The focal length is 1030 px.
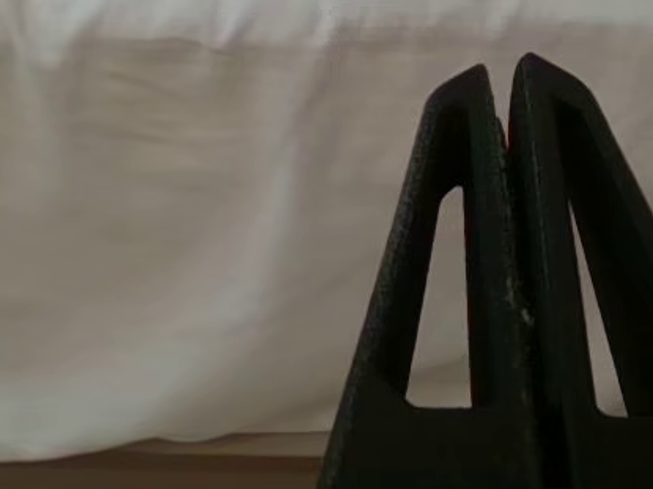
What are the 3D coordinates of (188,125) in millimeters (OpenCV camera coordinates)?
(-49, -43, 367)

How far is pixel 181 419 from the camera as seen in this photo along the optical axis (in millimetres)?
442

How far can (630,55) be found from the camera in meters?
0.335

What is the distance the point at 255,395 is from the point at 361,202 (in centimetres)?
10.5

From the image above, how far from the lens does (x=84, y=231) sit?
1.333 feet

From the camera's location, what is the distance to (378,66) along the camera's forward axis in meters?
0.346

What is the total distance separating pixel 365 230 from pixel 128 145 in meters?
0.092

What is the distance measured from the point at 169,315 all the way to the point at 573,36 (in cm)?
19.7

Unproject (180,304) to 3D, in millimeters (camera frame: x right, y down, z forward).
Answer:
(-58, 23, 419)

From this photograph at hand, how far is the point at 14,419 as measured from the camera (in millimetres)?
476

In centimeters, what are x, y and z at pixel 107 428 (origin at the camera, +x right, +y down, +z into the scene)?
(-9.2, 7.7, 45.6)

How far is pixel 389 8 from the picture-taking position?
33.9 centimetres

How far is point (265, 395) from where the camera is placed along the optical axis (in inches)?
17.07

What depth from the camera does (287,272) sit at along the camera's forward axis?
39.6 cm

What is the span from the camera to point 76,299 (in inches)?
16.98
